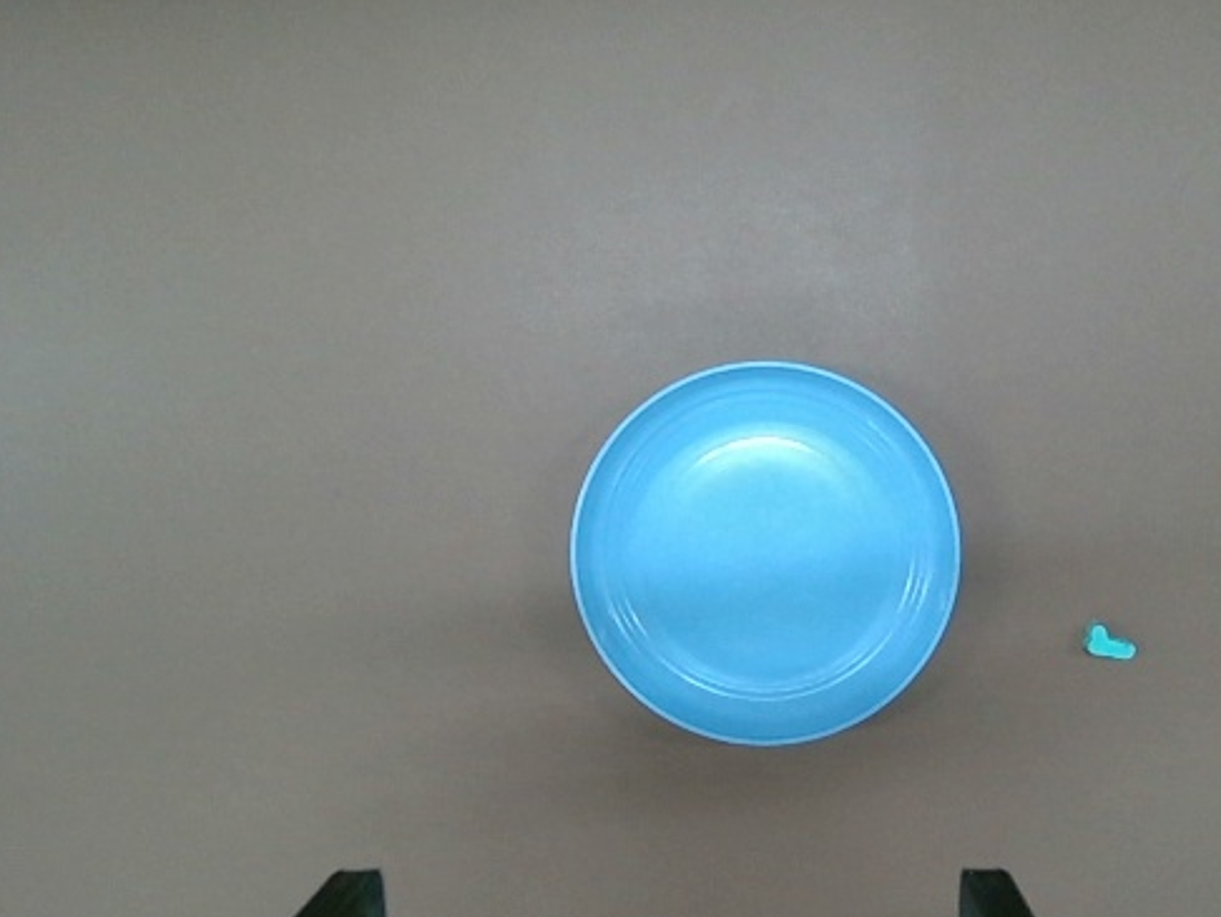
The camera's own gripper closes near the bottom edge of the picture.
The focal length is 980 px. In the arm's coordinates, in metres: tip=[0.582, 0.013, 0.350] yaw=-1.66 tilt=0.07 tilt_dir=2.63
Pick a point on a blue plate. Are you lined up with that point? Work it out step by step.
Blue plate: at (765, 523)
Going straight down, the gripper lands at: (736, 540)
Error right in the image ≈ 0.014 m
Error up in the image ≈ 0.008 m
Image right, in the arm's axes = (cos(yaw), sin(yaw)) = (cos(-1.66), sin(-1.66)) = (-0.089, -0.996)
Image up, in the arm's axes = (-sin(yaw), cos(yaw)) = (0.996, -0.089)
Move = error right * image right + error up * image up = 0.014 * (-0.089, -0.996) + 0.008 * (0.996, -0.089) = (0.007, -0.015) m
New position = tip + move = (0.582, 0.013) + (0.007, -0.015) = (0.589, -0.002) m
Length of the move = sqrt(0.007^2 + (-0.015)^2) = 0.017 m
Lined up (within 0.02 m)? 0.017 < 0.02, so yes
